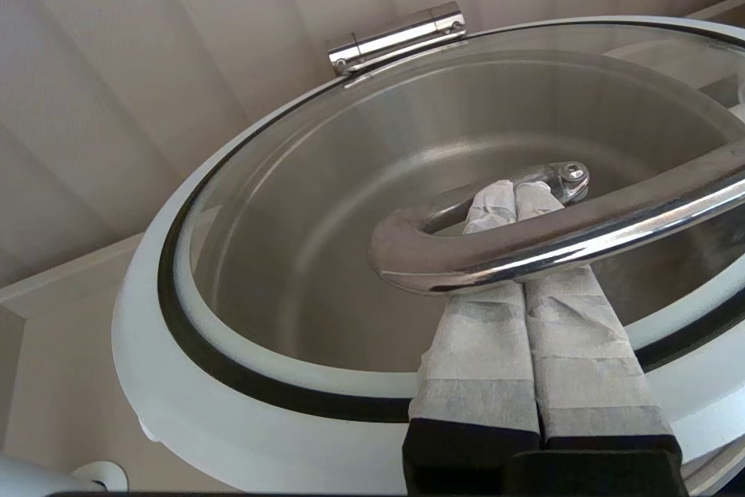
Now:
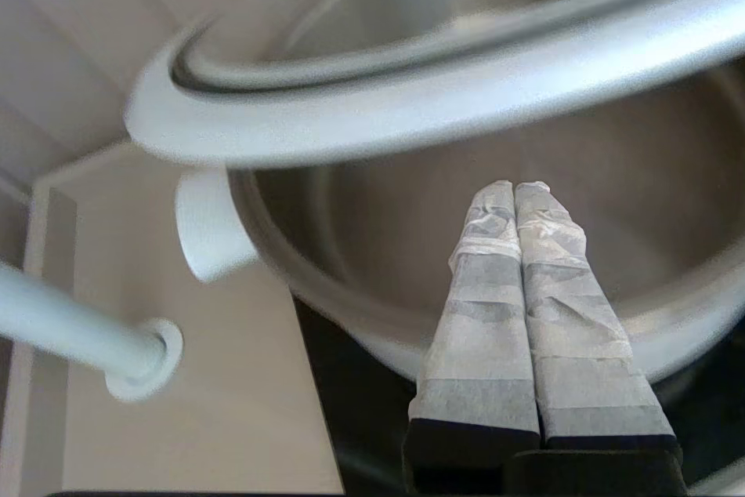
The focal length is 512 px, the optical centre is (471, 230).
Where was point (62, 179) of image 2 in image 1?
[11, 295]
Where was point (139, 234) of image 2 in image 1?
[89, 360]
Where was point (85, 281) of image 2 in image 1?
[23, 413]
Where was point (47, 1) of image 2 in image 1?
[20, 124]
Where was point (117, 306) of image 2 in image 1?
[55, 445]
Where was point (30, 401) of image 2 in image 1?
out of view
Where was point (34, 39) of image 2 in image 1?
[1, 159]
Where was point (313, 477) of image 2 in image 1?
out of view
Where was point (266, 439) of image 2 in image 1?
out of view
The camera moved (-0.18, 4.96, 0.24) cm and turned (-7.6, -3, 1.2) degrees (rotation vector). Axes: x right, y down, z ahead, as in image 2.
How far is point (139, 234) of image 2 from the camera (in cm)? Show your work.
Same point in image 1: (89, 360)
Lens distortion: small
With the camera's turn undone = (89, 360) rotated by (7.6, 3, -1.2) degrees = (140, 294)
Shift in y = 294 − 234 = 60 px
Pixels from centre = 294 − 230 = 64 px
Depth = (focal length × move down − pixels from centre × move ahead) ÷ shift = (512 × 4.96 − 64 × 0.24) ÷ 60 = (2539.52 − 15.36) ÷ 60 = 2524.16 ÷ 60 = 42.1 cm
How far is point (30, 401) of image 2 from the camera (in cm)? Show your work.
Same point in image 1: out of view, so can't triangulate
Depth ≈ 32.4 cm
